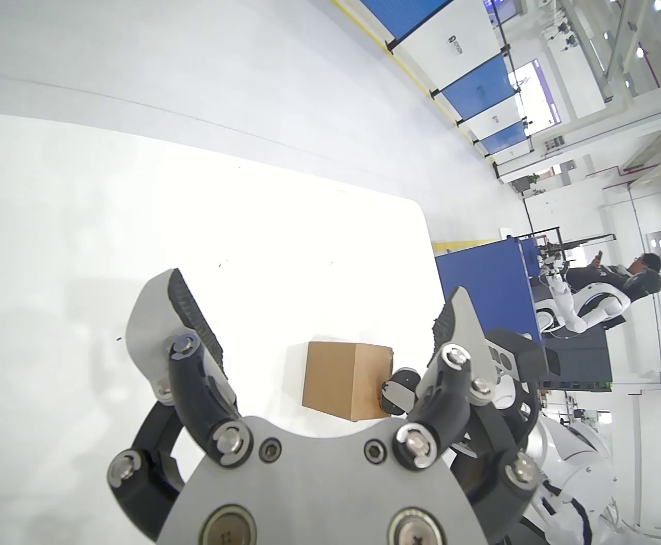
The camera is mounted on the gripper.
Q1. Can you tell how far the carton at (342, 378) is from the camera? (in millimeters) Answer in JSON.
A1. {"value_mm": 275}

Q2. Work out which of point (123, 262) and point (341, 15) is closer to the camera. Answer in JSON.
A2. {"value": "point (123, 262)"}

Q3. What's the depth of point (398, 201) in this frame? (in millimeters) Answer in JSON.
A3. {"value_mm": 604}

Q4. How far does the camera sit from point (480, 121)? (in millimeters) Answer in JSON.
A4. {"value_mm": 4472}

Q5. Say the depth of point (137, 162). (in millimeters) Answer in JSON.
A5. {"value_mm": 226}

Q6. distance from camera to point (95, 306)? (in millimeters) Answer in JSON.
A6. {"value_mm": 187}

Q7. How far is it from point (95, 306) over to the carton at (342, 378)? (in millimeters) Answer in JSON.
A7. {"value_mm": 238}

